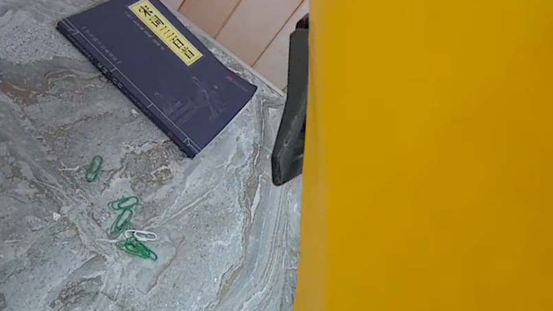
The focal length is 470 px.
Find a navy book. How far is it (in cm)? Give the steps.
Pixel: (158, 66)
Edge pixels: (101, 3), (226, 126)
Apparent size = √((226 - 101)² + (126 - 3)²) = 175 px
Physical size ≈ 18.3 cm
Depth = focal length · physical size / apparent size = 470 · 18.3 / 175 = 49.1 cm
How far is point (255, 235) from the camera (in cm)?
48.6
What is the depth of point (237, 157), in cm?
53.3
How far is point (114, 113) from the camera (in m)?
0.45
